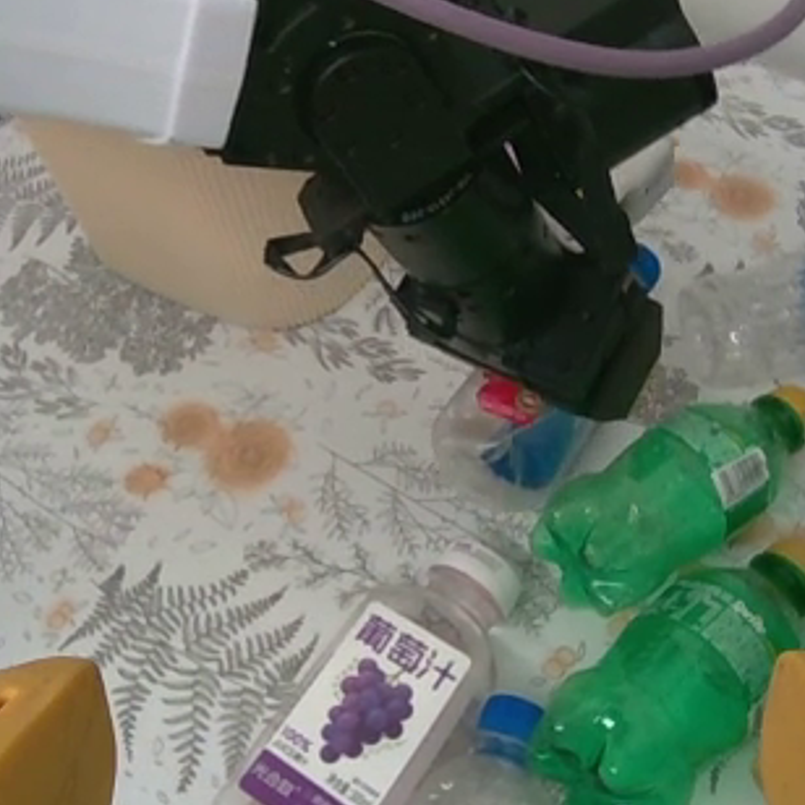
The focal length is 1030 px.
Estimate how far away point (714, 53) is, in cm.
30.5
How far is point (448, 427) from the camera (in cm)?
51.7
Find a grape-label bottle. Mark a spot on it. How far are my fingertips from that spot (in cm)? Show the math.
Where the fingertips would meet: at (437, 707), depth: about 9.4 cm
Grape-label bottle: at (320, 793), depth: about 39.5 cm
Forward = object depth - fingertip depth = 39.5 - 9.4 = 30.1 cm
Right of the fingertips: about -4.3 cm
Down from the fingertips: about 14.3 cm
Straight-line distance = sqrt(forward^2 + right^2 + down^2) = sqrt(30.1^2 + (-4.3)^2 + 14.3^2) = 33.6 cm
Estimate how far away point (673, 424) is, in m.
0.48
